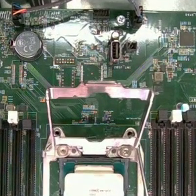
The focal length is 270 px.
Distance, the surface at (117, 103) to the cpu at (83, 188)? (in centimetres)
6.7
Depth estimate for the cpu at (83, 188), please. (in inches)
7.5
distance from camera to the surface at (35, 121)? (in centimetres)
19.7
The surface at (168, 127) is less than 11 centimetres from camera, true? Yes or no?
No
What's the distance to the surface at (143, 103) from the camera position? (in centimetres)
20.6
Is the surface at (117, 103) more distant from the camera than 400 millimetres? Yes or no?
No
